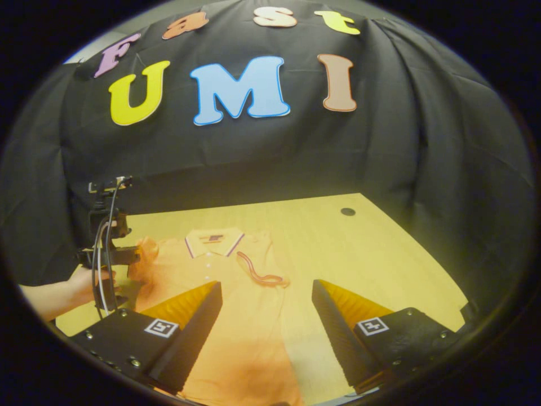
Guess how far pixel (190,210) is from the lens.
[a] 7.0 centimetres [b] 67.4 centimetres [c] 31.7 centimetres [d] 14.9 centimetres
b
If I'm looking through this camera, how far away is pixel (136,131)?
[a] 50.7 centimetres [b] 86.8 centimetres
a
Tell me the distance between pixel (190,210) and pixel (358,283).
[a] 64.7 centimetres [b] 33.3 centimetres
a
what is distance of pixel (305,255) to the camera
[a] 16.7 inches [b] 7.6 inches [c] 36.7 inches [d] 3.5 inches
a
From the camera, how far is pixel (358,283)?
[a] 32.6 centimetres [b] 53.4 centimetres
a
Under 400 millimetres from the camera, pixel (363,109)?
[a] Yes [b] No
b
